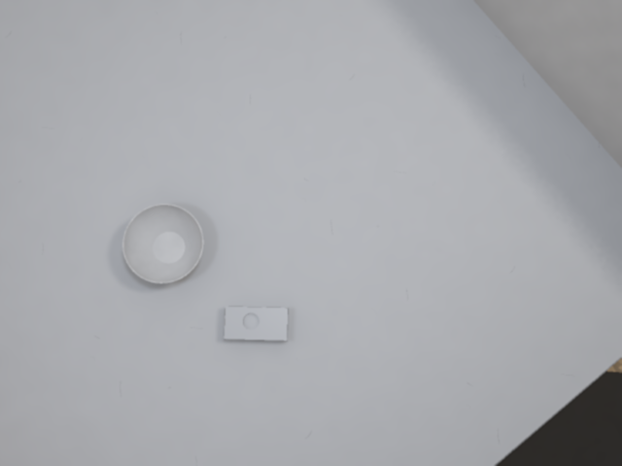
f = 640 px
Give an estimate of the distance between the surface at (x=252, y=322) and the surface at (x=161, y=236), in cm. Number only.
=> 16.4
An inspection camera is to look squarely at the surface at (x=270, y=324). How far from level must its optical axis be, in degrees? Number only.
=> 90
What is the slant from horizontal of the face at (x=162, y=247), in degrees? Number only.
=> 0
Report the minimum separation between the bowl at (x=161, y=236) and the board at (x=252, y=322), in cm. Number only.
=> 6.2
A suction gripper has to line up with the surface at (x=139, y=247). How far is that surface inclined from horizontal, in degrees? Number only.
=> 48
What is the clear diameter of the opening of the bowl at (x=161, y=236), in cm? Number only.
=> 9.7
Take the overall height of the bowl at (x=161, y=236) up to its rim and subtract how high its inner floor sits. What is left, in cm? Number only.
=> 3.6
